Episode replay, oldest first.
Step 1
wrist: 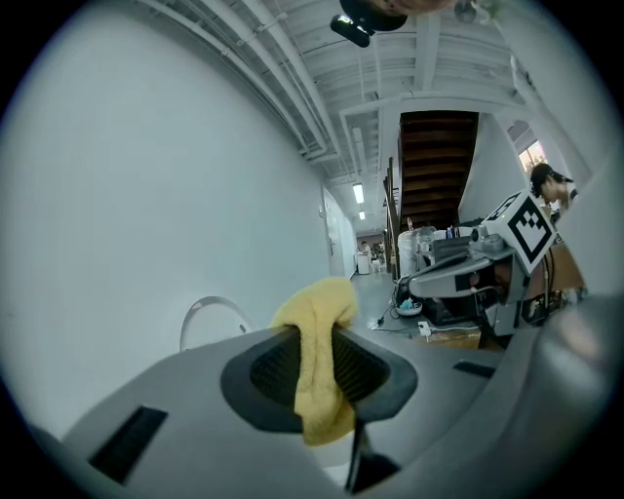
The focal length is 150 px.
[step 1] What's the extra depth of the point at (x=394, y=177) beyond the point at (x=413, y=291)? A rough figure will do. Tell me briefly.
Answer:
About 226 cm further away.
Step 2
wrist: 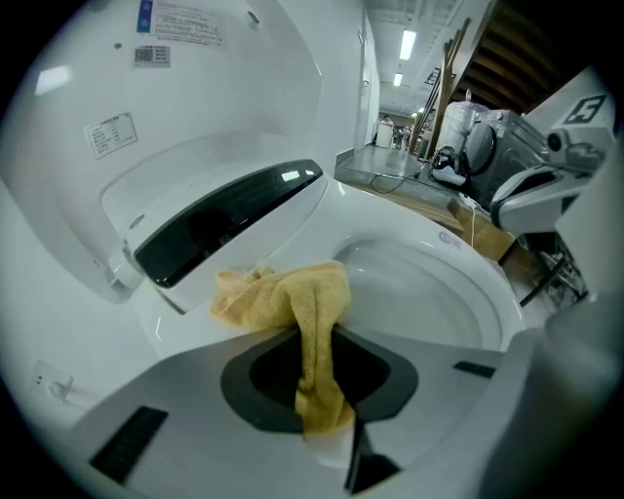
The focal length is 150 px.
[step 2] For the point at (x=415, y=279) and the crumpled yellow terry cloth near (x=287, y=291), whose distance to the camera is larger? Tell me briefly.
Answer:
Probably the point at (x=415, y=279).
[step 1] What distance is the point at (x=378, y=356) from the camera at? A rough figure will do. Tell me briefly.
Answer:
Maybe 6 cm.
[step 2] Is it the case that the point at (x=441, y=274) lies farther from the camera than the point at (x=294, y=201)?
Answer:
yes
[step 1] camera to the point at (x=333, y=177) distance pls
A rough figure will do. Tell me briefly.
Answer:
Close to 263 cm.
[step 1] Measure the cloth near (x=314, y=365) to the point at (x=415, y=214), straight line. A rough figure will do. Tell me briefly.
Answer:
approx 320 cm
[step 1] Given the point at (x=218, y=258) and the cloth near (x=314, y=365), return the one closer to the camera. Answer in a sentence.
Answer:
Pretty sure it's the cloth near (x=314, y=365).
